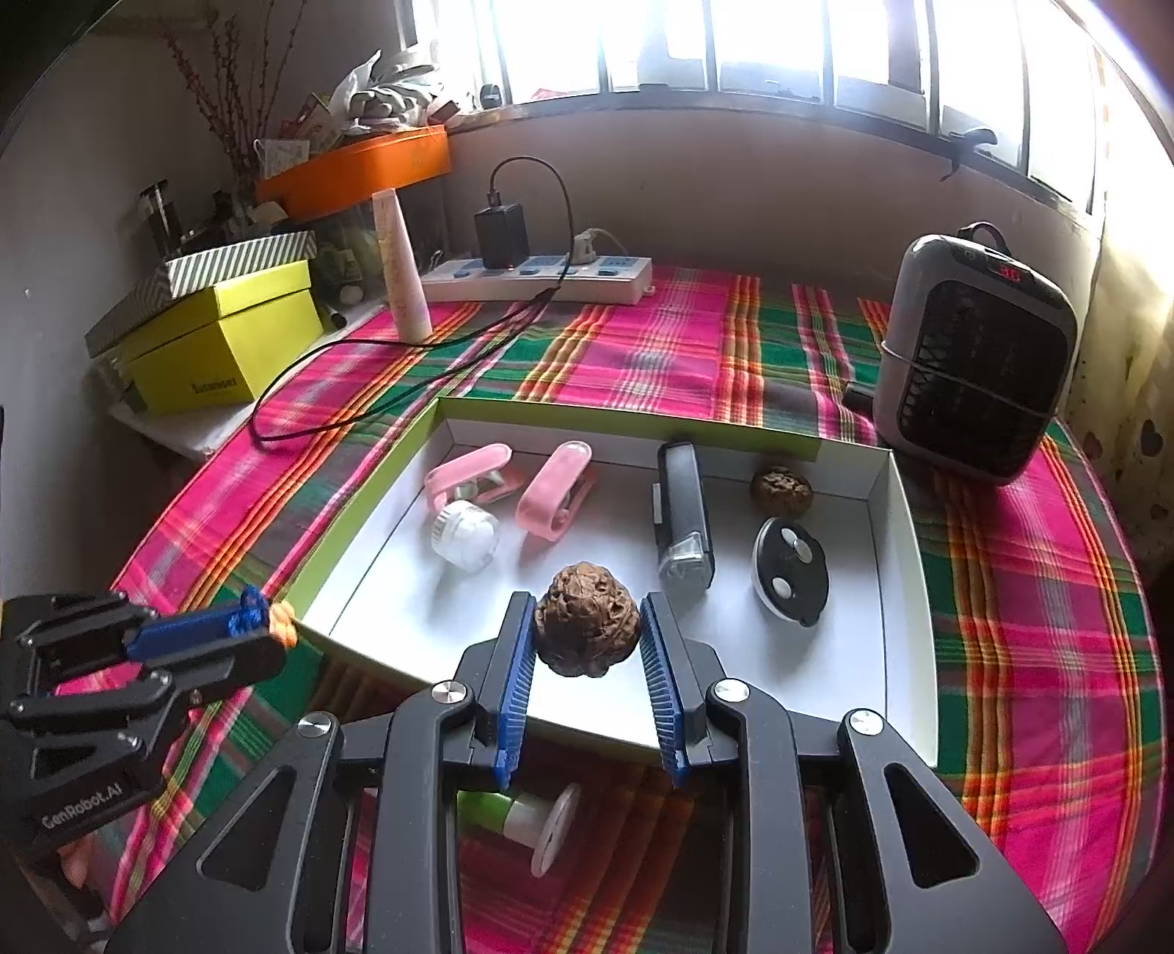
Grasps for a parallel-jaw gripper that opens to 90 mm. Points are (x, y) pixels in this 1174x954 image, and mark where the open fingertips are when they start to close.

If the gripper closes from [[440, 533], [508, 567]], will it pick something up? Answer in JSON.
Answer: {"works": true}

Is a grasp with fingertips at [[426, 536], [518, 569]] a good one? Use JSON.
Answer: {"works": true}

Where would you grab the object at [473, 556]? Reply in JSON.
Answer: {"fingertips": [[434, 516], [521, 588]]}

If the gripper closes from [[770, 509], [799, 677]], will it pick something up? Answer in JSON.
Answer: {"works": true}

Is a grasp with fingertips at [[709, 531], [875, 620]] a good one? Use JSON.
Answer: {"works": false, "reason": "blocked"}

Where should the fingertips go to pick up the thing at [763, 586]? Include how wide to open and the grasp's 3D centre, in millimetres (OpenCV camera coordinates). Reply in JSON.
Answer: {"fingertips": [[760, 655], [803, 522]], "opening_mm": 71, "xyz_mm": [84, 38, 172]}

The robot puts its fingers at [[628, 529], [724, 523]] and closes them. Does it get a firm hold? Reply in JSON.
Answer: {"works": true}

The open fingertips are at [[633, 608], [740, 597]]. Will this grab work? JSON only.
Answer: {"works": false, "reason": "slips"}

